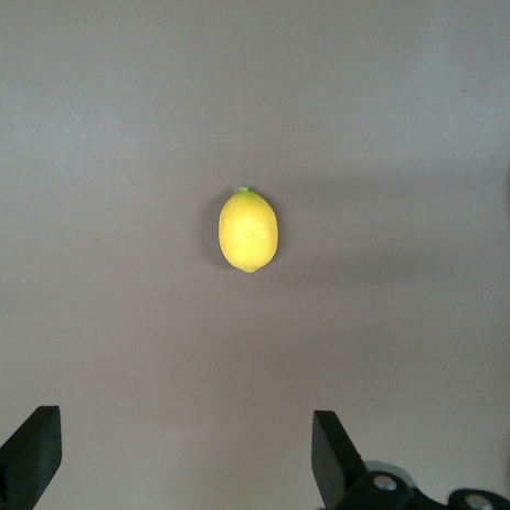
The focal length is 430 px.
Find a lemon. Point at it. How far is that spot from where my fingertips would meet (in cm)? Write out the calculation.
Where the fingertips would meet: pixel (187, 431), depth ≈ 16.4 cm
Lemon: pixel (246, 220), depth ≈ 46.2 cm
Forward = object depth - fingertip depth = 46.2 - 16.4 = 29.8 cm
Right of the fingertips ≈ 4.5 cm
Down from the fingertips ≈ -11.5 cm
Distance = √(forward² + right² + down²) = √(29.8² + 4.5² + (-11.5)²) = 32.3 cm
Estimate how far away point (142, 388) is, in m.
0.561
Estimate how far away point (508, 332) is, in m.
0.544
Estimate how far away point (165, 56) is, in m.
0.477
